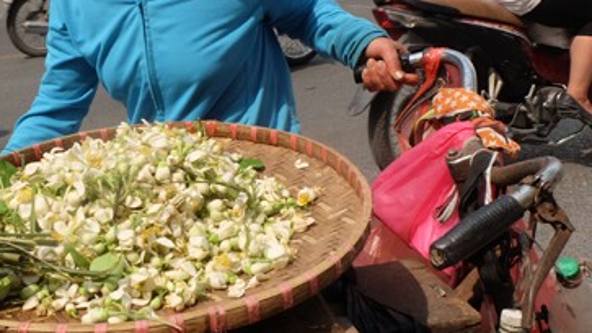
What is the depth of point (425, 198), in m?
1.835
